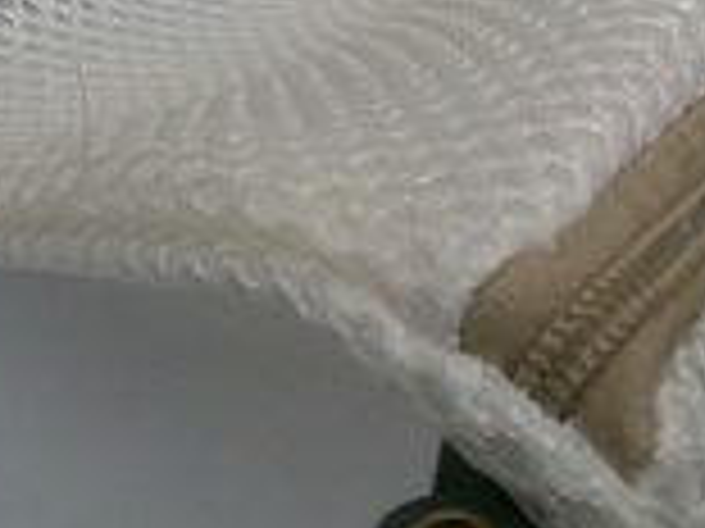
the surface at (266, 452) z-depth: 14.8 cm.
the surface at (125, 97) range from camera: 15.3 cm.
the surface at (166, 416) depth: 15.0 cm.
